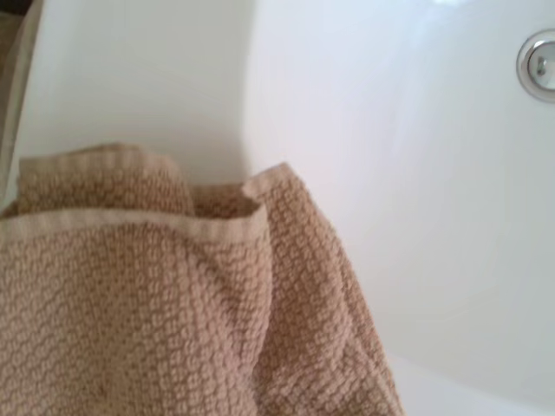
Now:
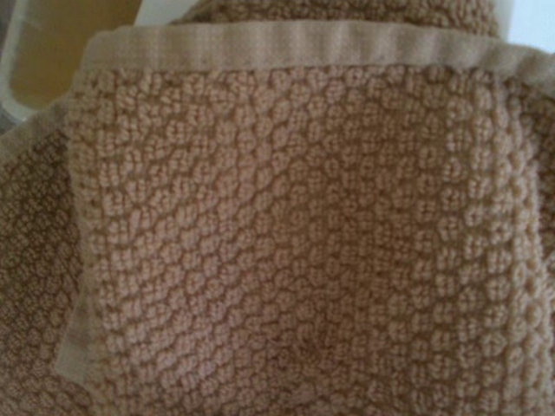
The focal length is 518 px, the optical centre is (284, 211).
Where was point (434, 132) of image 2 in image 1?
[131, 259]
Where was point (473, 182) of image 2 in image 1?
[155, 285]
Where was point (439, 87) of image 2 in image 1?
[130, 235]
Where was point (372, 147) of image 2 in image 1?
[106, 269]
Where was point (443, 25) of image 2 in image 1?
[132, 196]
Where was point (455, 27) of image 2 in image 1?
[140, 195]
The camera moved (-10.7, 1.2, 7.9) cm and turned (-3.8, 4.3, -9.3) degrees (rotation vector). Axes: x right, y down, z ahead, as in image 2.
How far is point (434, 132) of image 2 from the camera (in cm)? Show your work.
Same point in image 1: (131, 259)
Lens distortion: small
With the camera's turn undone = (131, 259) rotated by (3.8, -4.3, 9.3) degrees = (85, 196)
Shift in x = 85 − 434 = -349 px
Pixels from centre = 85 − 284 = -199 px
Depth = (focal length × move right − pixels from centre × move ahead) ÷ shift = (518 × (-10.7) − (-199) × 7.9) ÷ (-349) = (-5542.6 − (-1572.1)) ÷ (-349) = -3970.5 ÷ (-349) = 11.4 cm
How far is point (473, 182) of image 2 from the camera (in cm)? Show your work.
Same point in image 1: (155, 285)
Lens distortion: small
With the camera's turn undone = (155, 285) rotated by (3.8, -4.3, 9.3) degrees = (106, 226)
Shift in x = 106 − 473 = -367 px
Pixels from centre = 106 − 284 = -178 px
Depth = (focal length × move right − pixels from centre × move ahead) ÷ shift = (518 × (-10.7) − (-178) × 7.9) ÷ (-367) = (-5542.6 − (-1406.2)) ÷ (-367) = -4136.4 ÷ (-367) = 11.3 cm
